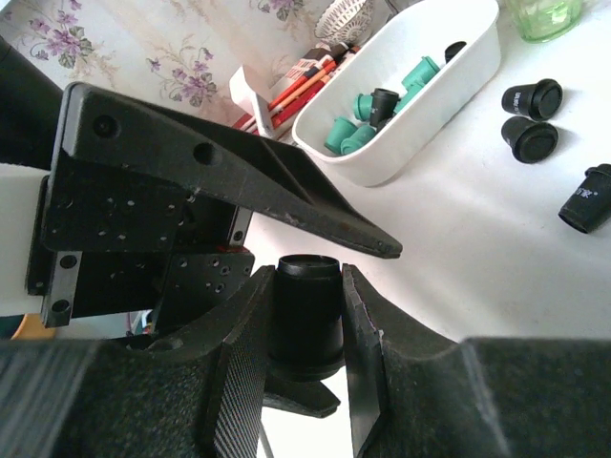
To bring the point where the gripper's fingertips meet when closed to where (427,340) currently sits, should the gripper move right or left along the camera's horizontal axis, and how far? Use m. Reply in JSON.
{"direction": "right", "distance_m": 0.030}

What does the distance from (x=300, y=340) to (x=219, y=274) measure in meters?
0.075

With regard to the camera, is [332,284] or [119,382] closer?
[119,382]

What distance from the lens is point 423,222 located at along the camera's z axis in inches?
14.23

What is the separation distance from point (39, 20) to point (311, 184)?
645 mm

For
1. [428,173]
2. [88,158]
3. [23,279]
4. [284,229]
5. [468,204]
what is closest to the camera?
[88,158]

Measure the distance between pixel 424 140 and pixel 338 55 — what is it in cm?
29.3

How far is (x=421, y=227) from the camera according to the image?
1.182ft

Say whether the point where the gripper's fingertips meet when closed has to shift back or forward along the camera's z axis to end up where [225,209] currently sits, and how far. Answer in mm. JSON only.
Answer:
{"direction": "forward", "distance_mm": 42}

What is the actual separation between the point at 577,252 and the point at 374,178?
0.660ft

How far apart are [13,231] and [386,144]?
316 mm

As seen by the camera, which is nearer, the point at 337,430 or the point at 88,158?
the point at 88,158

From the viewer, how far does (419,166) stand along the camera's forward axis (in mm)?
404

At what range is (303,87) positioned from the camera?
621 millimetres

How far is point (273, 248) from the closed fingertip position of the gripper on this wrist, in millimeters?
329

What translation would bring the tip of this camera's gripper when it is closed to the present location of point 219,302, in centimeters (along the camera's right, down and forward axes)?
(-4.1, 2.0, 4.7)

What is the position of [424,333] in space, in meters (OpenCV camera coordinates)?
(0.025, 0.022, 0.080)

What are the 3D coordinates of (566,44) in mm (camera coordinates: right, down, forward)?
(263, -190, 377)

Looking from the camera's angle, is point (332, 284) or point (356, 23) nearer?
point (332, 284)

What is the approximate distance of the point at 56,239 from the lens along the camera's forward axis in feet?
0.444

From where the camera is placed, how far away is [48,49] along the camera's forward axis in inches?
23.44

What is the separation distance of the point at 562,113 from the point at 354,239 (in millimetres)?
302

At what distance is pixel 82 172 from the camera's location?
0.131 meters

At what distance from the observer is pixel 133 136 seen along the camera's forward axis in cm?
12.0

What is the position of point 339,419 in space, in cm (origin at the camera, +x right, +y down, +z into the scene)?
(2.5, 15.3, 30.3)

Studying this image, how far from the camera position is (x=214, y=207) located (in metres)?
0.187

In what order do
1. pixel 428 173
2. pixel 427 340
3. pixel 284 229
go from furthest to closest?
pixel 284 229 > pixel 428 173 > pixel 427 340
